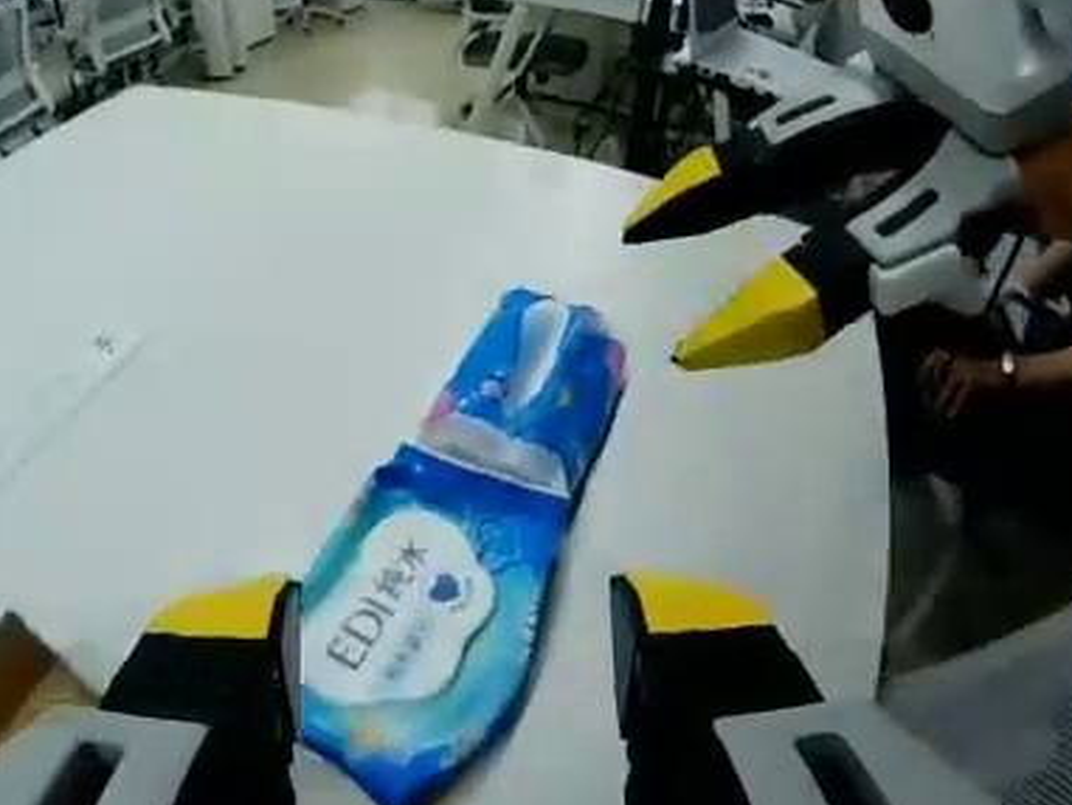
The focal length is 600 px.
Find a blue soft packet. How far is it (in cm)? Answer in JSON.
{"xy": [524, 409], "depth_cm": 32.4}
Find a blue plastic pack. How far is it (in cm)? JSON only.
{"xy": [423, 592], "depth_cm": 25.9}
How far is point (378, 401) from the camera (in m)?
0.395
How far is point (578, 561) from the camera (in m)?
0.308
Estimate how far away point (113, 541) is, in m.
0.299
